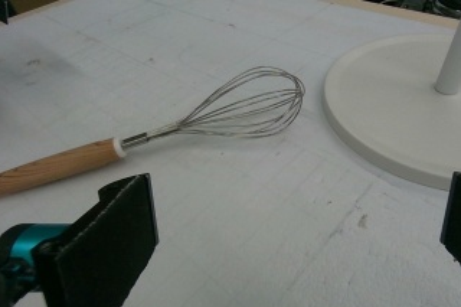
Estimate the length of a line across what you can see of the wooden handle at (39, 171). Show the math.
Real size ~ 1.8 cm
Opposite edges: (36, 160), (43, 183)
Apparent size = sqrt((43 - 36)**2 + (183 - 160)**2) = 24 px
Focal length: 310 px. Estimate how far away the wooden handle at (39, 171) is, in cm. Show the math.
Depth = focal length * real size / apparent size = 310 * 1.8 / 24 = 23.2 cm
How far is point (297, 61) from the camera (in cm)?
33.6
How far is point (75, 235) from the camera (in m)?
0.061
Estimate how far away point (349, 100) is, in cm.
26.7
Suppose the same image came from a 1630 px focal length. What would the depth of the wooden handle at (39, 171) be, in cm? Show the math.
Depth = focal length * real size / apparent size = 1630 * 1.8 / 24 = 122.2 cm
